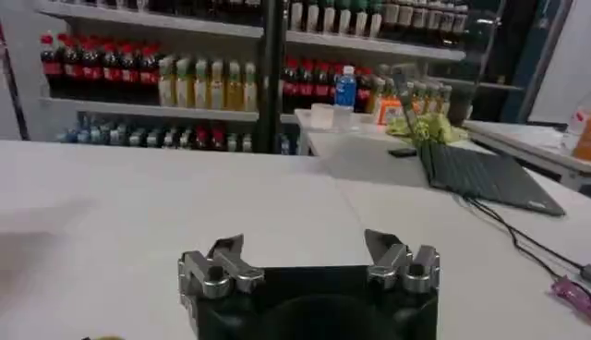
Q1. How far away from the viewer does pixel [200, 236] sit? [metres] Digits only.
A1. 0.410

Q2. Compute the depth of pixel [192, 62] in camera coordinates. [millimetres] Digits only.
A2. 1358

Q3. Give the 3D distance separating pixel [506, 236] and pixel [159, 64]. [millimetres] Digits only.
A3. 1361

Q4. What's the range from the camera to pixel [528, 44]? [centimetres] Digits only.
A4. 227.3

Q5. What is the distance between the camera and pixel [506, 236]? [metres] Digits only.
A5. 0.492

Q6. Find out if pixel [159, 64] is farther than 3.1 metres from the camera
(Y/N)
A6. N.

